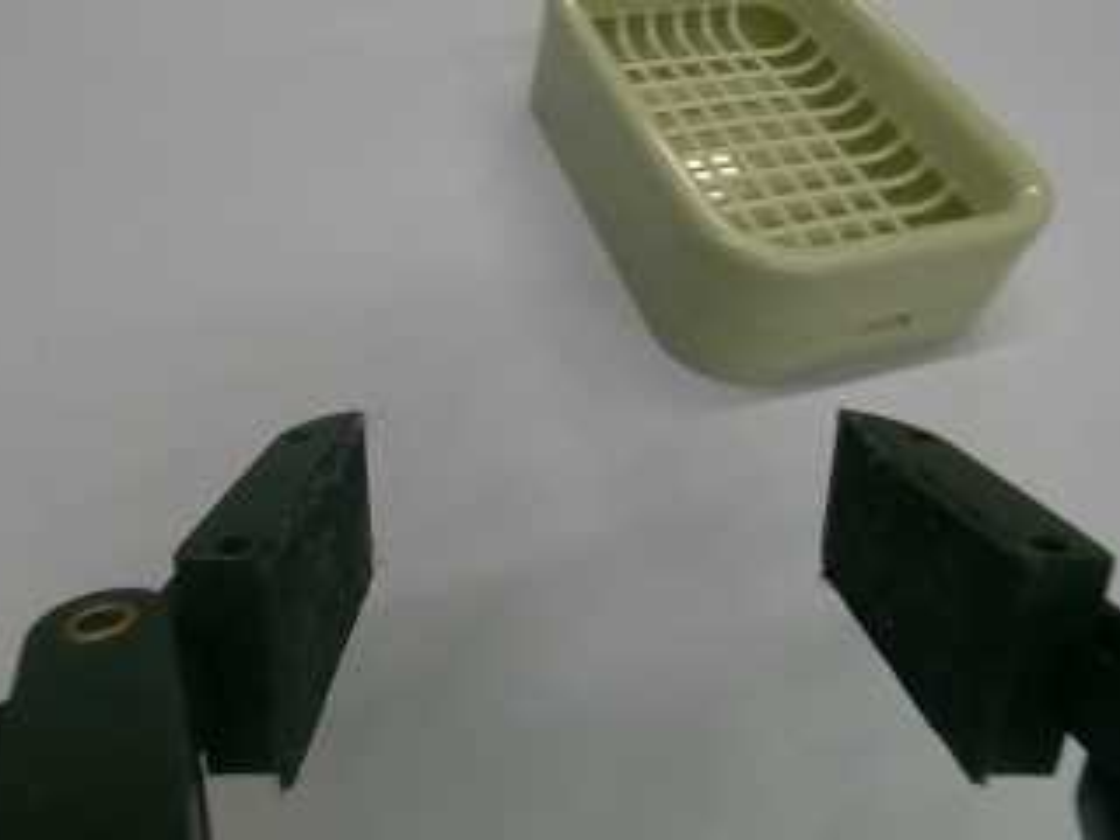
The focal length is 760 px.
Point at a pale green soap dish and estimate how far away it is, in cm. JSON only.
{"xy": [820, 204], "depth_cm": 18.0}
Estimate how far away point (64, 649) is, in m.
0.062
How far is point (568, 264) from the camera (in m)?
0.183
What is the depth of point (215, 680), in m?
0.069
